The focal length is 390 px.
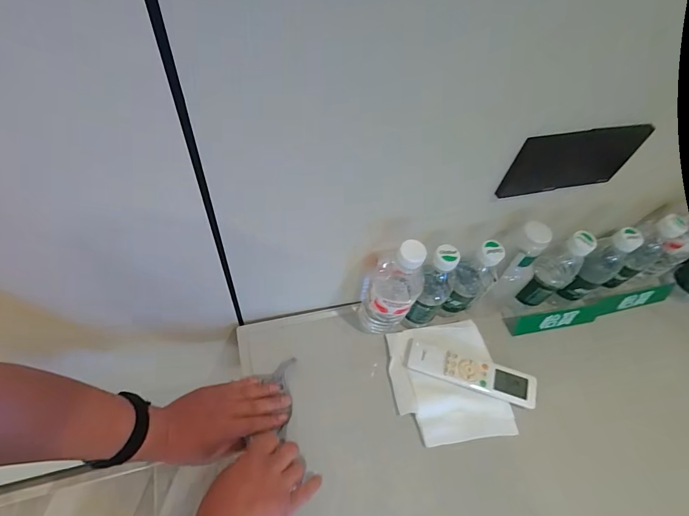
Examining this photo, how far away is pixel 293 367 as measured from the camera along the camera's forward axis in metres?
0.586

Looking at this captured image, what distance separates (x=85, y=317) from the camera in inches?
17.45

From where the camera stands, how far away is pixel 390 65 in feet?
1.002

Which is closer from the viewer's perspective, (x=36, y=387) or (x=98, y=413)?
(x=36, y=387)

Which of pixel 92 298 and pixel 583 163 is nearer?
pixel 92 298

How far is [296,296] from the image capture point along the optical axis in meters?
0.617

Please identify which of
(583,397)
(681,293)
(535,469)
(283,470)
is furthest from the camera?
(681,293)

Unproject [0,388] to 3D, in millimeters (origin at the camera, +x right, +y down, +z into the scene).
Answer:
(-280, 106, 321)

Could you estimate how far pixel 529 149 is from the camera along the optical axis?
0.447 meters

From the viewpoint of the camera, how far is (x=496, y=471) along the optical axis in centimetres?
50.6

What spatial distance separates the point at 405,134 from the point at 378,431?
39.7 centimetres

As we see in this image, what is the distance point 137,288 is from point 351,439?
13.29 inches

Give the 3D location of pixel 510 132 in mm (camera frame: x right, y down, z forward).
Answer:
(174, -131, 414)

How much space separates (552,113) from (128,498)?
134.4 cm

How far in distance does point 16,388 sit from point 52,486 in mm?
1010

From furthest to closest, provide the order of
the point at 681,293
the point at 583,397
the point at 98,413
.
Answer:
the point at 681,293, the point at 583,397, the point at 98,413

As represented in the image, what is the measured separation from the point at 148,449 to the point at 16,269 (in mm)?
244

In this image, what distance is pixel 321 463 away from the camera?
51.7cm

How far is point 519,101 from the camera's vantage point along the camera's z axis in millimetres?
378

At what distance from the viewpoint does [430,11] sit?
0.813 feet

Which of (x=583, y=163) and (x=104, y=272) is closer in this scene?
(x=104, y=272)

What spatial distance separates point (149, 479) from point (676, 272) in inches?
53.92

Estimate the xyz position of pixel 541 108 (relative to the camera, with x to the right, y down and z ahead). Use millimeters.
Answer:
(198, -150, 396)
